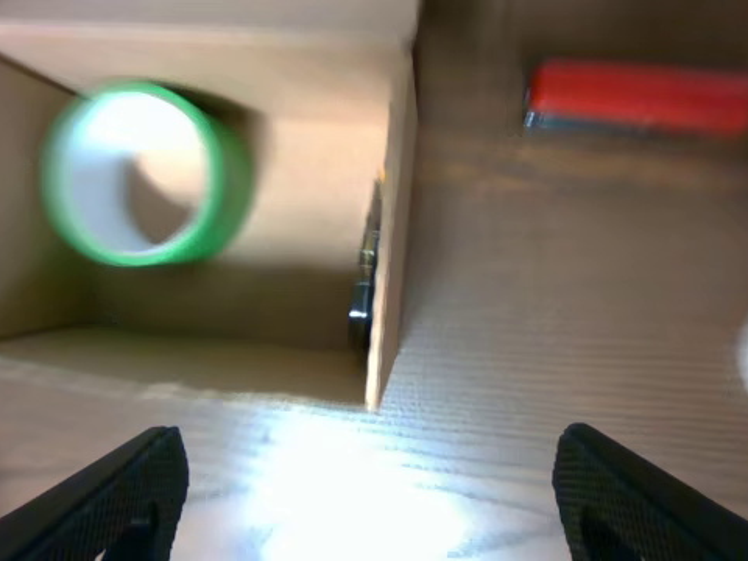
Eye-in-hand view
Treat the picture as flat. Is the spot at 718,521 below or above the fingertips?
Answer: below
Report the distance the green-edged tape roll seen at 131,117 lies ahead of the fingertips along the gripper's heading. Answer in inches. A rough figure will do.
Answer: 8 in
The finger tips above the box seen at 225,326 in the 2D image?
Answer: no
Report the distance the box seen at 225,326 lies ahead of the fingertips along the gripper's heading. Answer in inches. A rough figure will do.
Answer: 7 in
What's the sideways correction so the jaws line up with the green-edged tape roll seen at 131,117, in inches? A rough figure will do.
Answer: left 5 in
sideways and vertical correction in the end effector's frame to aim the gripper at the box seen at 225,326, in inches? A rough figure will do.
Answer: left 3 in, down 3 in
